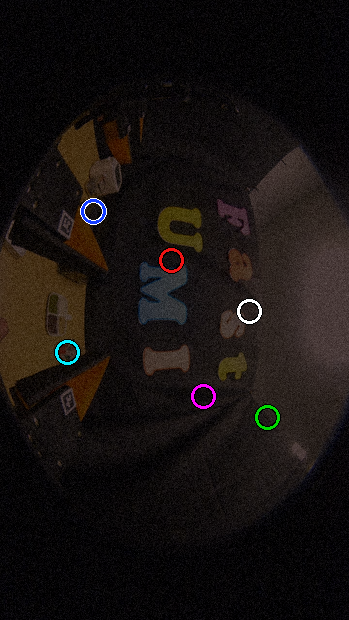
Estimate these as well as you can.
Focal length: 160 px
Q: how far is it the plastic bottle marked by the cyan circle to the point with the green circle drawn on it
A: 53.6 inches
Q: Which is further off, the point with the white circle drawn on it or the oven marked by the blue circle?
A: The point with the white circle drawn on it
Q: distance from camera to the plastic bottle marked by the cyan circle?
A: 15.1 inches
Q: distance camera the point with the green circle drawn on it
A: 27.5 inches
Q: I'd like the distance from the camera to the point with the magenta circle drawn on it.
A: 33.5 inches
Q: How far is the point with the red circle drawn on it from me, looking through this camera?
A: 32.6 inches
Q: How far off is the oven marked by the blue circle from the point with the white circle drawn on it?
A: 44.8 inches
